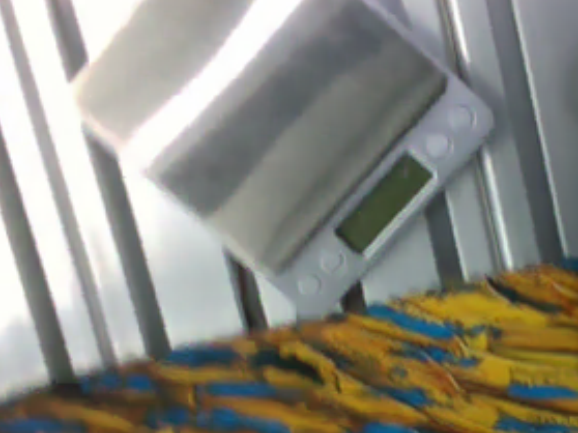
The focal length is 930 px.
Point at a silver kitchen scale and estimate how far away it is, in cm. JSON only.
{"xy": [266, 96], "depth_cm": 33.4}
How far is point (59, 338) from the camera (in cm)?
36.8
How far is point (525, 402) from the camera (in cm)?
36.8
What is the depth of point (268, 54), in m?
0.330
